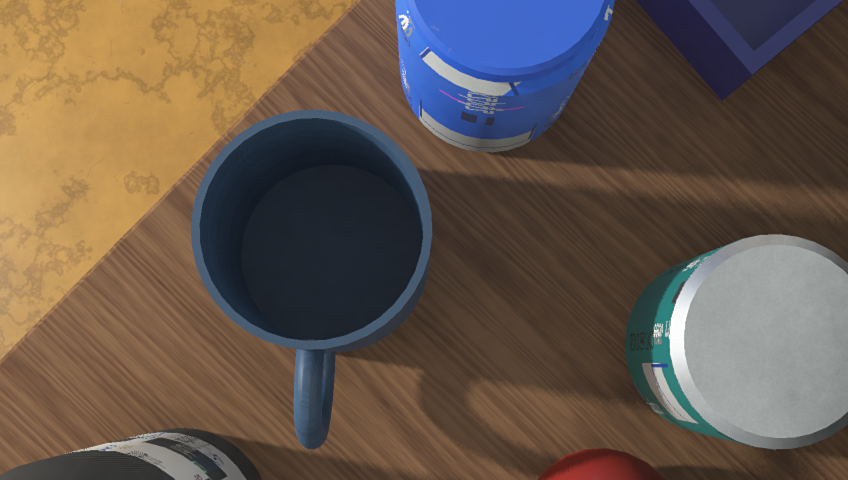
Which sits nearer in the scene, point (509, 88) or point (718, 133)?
point (509, 88)

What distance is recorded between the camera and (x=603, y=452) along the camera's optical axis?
527mm

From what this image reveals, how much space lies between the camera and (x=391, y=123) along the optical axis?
0.576 metres

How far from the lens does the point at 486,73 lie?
43.4 centimetres

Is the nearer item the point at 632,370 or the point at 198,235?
the point at 198,235

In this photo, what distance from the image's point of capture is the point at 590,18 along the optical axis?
43.3 cm

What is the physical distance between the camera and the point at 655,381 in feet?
1.662

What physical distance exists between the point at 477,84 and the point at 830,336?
148 mm

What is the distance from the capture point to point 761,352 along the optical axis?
45.8 centimetres

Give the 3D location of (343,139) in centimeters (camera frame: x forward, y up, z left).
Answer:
(50.1, 3.8, 3.0)

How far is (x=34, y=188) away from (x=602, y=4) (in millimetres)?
1012

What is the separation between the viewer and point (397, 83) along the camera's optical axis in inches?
22.76

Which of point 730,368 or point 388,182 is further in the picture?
point 388,182

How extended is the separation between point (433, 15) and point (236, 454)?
211mm

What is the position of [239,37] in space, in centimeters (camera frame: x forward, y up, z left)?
(135.6, 20.5, 18.7)

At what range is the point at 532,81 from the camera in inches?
17.64

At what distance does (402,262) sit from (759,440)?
0.175m
